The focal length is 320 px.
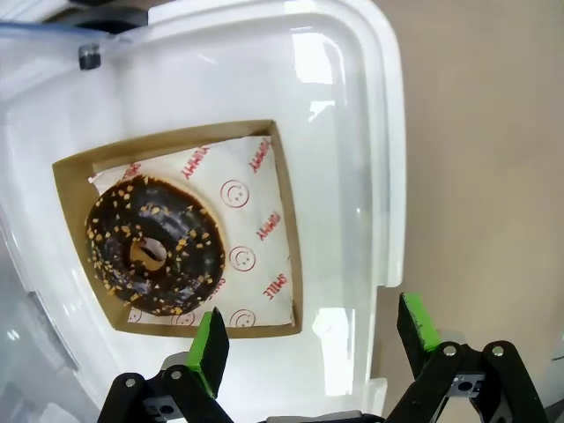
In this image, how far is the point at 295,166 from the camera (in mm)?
183

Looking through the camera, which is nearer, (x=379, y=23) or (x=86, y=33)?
(x=86, y=33)

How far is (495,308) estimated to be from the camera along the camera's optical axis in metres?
0.228

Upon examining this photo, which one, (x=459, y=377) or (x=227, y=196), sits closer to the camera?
(x=459, y=377)

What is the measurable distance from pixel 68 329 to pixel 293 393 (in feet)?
0.739

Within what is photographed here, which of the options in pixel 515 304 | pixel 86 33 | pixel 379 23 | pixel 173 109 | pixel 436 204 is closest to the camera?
pixel 86 33

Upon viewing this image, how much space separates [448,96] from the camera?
17.0 cm

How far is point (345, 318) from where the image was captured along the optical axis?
221 millimetres

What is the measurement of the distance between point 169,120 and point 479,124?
7.70 inches

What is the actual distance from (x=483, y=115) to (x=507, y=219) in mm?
82

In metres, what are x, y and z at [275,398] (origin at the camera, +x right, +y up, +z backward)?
(-0.005, -0.170, -0.262)

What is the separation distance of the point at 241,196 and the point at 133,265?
0.081 m

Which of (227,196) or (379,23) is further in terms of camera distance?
(227,196)

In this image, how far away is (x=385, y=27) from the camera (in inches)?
5.38

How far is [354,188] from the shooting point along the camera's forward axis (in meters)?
0.184

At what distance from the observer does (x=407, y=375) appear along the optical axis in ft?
0.847

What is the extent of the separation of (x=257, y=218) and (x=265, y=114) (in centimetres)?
6.2

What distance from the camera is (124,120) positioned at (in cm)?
17.6

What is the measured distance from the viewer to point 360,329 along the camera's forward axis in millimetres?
218

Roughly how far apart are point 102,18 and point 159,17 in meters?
0.037

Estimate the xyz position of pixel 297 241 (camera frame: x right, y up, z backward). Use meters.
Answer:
(0.010, -0.016, -0.195)

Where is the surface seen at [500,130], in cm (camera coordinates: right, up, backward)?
(14.9, 5.7, -17.5)

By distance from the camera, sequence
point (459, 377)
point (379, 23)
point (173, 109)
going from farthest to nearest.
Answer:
point (173, 109)
point (379, 23)
point (459, 377)
